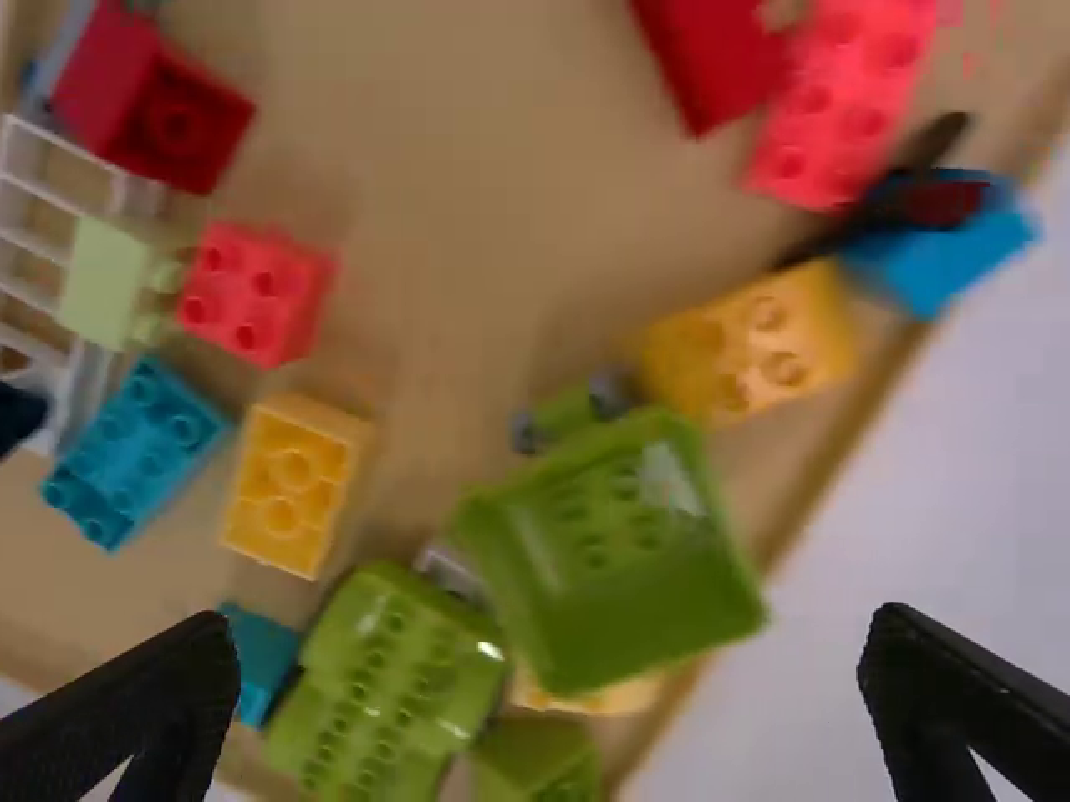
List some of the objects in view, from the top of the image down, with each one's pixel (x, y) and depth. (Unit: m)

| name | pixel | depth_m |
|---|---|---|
| red toy block | [719, 60] | 0.145 |
| red toy block | [126, 94] | 0.162 |
| red toy block | [830, 134] | 0.165 |
| black plastic part | [932, 144] | 0.167 |
| blue toy block | [923, 271] | 0.152 |
| green toy block | [122, 276] | 0.174 |
| red toy block | [258, 296] | 0.180 |
| yellow toy block | [791, 335] | 0.170 |
| white plastic grid | [76, 381] | 0.203 |
| black plastic part | [22, 413] | 0.191 |
| blue toy block | [149, 438] | 0.199 |
| yellow toy block | [300, 455] | 0.195 |
| green toy block | [611, 557] | 0.181 |
| blue toy block | [266, 647] | 0.223 |
| green toy block | [400, 675] | 0.199 |
| yellow toy block | [639, 694] | 0.205 |
| green toy block | [517, 759] | 0.217 |

